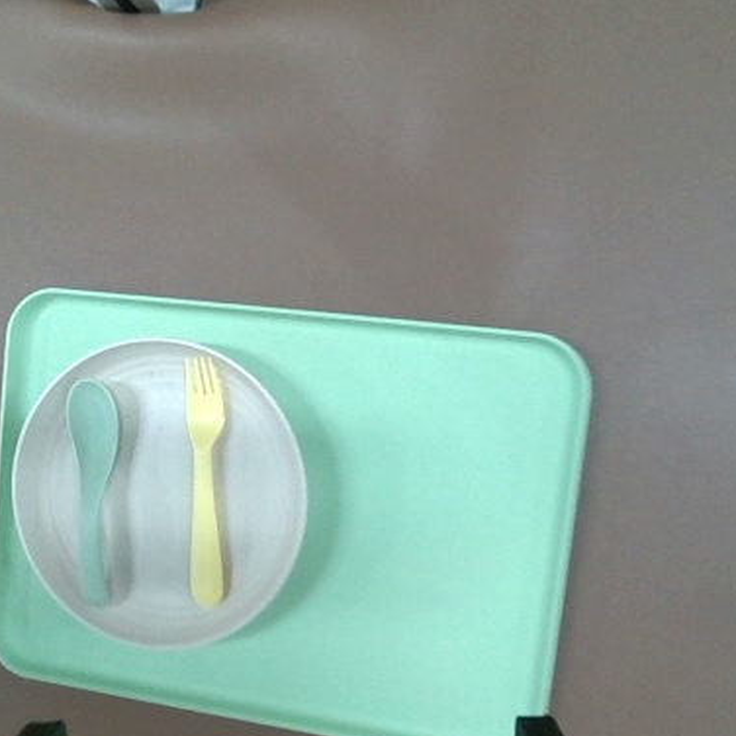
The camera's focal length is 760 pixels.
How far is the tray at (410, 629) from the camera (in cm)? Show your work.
Real size ≈ 26.8 cm
Opposite edges: (263, 722), (304, 311)
Apparent size = √((304 − 263)² + (722 − 311)²) = 413 px
Depth = focal length × real size ÷ apparent size = 760 × 26.8 ÷ 413 = 49.3 cm
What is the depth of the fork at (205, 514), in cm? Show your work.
Real size ≈ 16.0 cm
Opposite edges: (205, 357), (205, 605)
Apparent size = 605 − 357 = 248 px
Depth = focal length × real size ÷ apparent size = 760 × 16.0 ÷ 248 = 49.0 cm
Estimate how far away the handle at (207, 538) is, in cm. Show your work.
Real size ≈ 10.1 cm
Opposite edges: (207, 451), (207, 605)
Apparent size = 605 − 451 = 154 px
Depth = focal length × real size ÷ apparent size = 760 × 10.1 ÷ 154 = 49.8 cm
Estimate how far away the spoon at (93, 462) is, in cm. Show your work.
Real size ≈ 14.8 cm
Opposite edges: (93, 380), (93, 603)
Apparent size = 603 − 380 = 223 px
Depth = focal length × real size ÷ apparent size = 760 × 14.8 ÷ 223 = 50.4 cm
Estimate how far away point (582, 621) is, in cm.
45.9
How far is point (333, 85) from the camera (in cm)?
46.8
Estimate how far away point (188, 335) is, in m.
0.492
